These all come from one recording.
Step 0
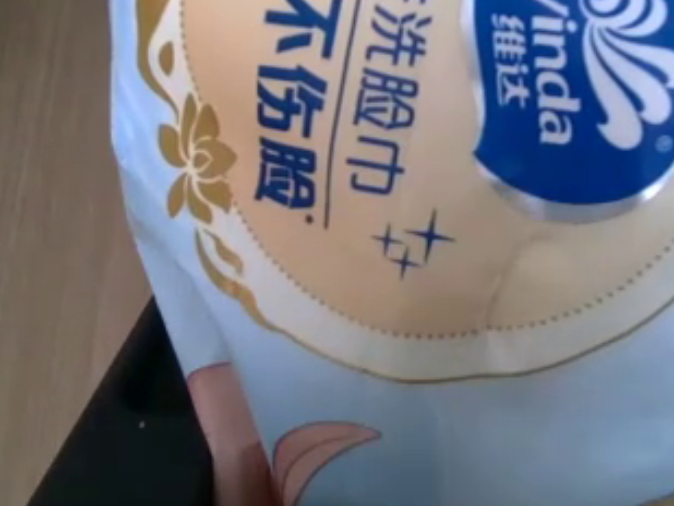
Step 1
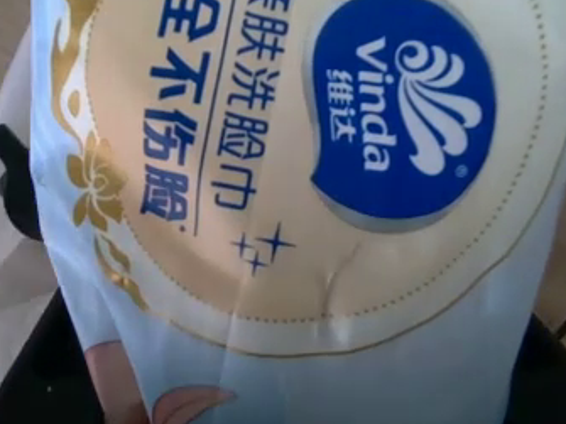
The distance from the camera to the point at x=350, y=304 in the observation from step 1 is 7 cm.
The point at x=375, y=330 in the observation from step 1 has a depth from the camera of 7 cm.
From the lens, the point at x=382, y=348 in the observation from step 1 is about 7 cm away.
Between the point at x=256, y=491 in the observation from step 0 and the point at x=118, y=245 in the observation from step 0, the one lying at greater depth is the point at x=118, y=245 in the observation from step 0.
